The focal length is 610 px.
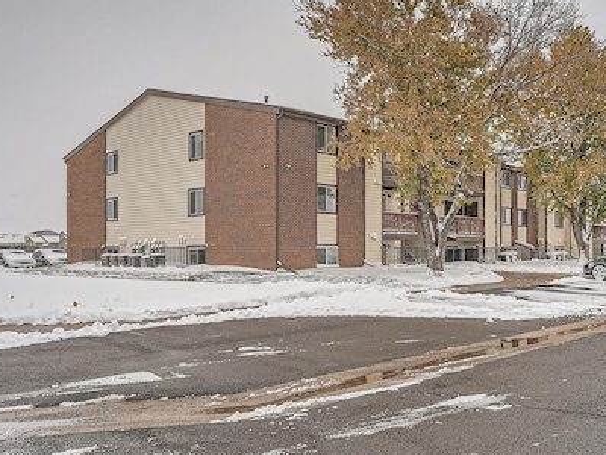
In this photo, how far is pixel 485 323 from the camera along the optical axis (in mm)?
13229

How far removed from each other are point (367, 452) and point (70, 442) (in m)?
2.80

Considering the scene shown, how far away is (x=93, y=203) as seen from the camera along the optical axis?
40324mm

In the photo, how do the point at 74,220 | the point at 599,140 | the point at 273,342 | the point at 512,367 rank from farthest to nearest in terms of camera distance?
the point at 74,220
the point at 599,140
the point at 273,342
the point at 512,367

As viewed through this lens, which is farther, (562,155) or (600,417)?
(562,155)

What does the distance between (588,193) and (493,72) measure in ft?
45.2

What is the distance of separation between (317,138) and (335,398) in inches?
1001

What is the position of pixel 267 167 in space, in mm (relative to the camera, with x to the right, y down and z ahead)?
(-1711, -2884, 29476)

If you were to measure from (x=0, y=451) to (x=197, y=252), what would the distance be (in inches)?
1080

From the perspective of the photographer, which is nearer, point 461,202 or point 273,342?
point 273,342

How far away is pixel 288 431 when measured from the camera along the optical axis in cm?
584

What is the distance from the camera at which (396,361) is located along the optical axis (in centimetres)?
922

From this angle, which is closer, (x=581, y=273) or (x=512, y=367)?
(x=512, y=367)

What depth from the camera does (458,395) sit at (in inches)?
280

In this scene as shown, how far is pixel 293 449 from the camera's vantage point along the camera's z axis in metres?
5.30

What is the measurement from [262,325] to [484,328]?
15.6ft

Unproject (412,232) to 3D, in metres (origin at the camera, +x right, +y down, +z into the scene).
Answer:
(6.69, 0.33, 36.86)

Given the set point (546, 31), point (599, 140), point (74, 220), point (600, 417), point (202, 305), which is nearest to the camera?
point (600, 417)

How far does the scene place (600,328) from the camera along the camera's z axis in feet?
41.8

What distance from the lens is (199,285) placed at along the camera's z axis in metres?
20.4

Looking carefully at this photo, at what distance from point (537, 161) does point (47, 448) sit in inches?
1340

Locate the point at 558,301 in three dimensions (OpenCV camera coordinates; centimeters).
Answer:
(774, 223, 1825)

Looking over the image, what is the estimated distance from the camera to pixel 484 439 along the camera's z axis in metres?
5.47
